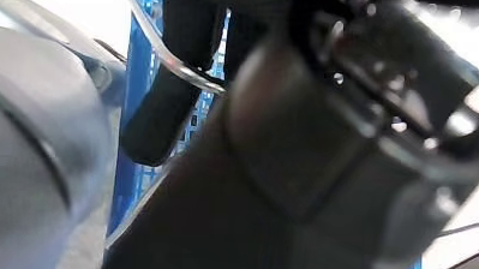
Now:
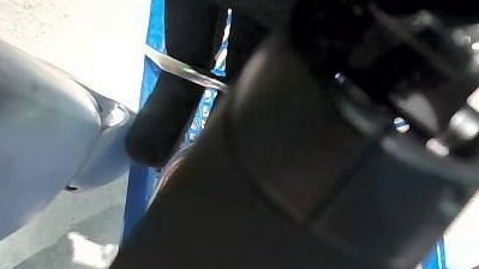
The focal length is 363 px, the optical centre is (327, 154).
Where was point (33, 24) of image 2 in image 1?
out of view
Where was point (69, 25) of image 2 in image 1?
out of view
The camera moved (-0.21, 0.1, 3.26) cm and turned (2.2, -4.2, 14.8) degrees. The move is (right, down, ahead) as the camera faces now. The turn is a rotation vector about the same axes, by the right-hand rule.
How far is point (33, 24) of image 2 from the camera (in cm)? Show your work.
In image 1: out of view, so can't triangulate
Estimated depth: about 45.3 cm
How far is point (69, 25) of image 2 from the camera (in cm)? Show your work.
In image 1: out of view, so can't triangulate
Estimated depth: about 46.8 cm
